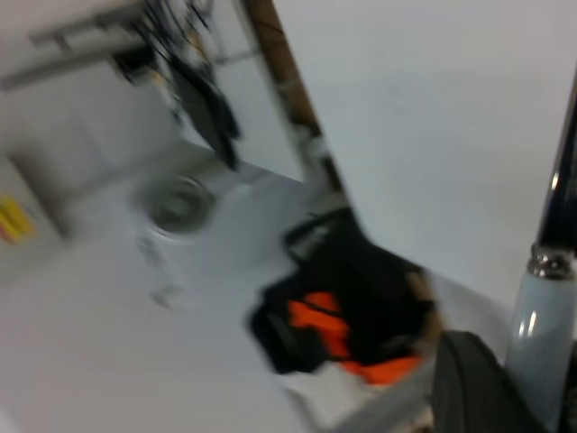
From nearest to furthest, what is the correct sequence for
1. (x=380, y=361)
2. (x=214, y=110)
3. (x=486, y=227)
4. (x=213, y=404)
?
(x=486, y=227)
(x=214, y=110)
(x=380, y=361)
(x=213, y=404)

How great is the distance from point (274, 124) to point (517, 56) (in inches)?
33.15

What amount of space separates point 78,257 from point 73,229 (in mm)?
150

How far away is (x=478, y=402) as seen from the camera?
9.1 centimetres

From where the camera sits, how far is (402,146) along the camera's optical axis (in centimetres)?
57.0

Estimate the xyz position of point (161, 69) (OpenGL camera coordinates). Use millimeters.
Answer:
(-443, 551, -2007)

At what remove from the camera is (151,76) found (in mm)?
2257

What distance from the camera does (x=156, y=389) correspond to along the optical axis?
3.149 meters

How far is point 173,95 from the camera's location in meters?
2.149

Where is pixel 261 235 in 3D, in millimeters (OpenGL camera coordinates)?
(-119, -81, -3011)

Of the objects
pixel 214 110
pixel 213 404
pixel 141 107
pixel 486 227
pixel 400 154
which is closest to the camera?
pixel 486 227

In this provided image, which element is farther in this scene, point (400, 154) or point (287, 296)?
point (287, 296)

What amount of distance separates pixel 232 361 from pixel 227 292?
0.433 meters

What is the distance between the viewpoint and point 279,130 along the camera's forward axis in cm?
118.1

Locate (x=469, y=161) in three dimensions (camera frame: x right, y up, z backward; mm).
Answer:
(162, 52, -480)

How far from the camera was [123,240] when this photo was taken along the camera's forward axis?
294.0 cm

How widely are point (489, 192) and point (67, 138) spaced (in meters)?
2.629

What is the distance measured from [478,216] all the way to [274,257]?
258.6cm

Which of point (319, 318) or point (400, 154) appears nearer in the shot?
point (400, 154)

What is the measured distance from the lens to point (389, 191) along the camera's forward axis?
65.0cm

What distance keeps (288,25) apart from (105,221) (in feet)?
7.943

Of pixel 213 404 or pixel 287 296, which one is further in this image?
pixel 213 404

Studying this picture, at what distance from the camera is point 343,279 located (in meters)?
1.973
